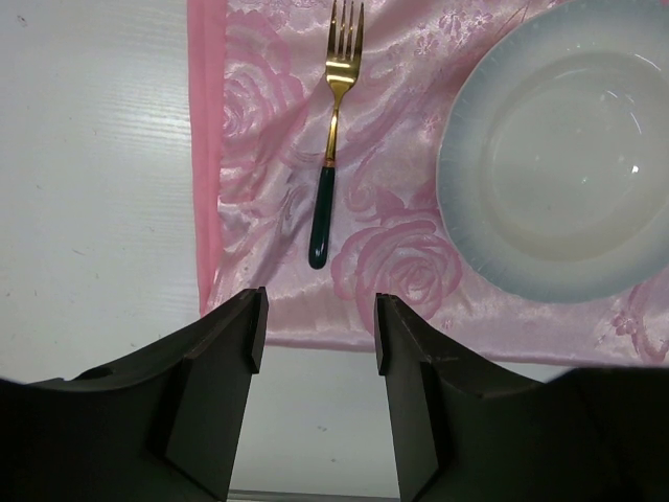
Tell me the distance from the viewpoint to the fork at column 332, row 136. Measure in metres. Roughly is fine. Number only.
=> 0.30
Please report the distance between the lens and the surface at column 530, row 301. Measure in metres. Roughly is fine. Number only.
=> 0.34
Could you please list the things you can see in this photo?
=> I can see a white plate, a fork with a dark handle, a pink floral cloth, a white surface and two black gripper fingers.
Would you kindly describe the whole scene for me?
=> A shiny pink cloth with a rose pattern is spread over a white surface, seen from above. A gold-coloured fork with a dark handle lies on the cloth, to the left of a round, pale plate that is partly cut off by the edge of the photo. The black fingers of a gripper reach in from the bottom.
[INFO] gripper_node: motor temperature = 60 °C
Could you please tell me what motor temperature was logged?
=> 60 °C
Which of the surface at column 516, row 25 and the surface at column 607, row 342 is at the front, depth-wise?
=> surface at column 516, row 25
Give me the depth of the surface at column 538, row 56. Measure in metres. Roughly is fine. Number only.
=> 0.26
